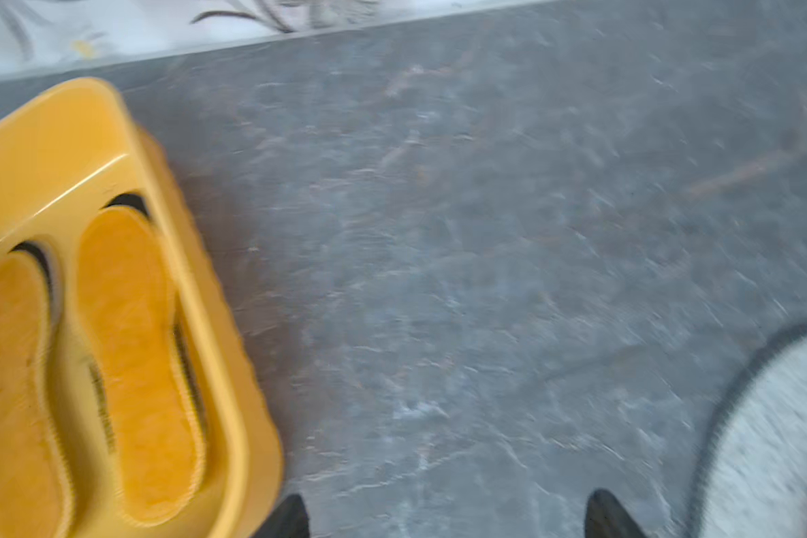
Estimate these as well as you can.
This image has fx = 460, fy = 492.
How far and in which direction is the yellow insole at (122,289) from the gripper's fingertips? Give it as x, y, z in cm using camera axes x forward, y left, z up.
[23.7, 22.9, 3.2]

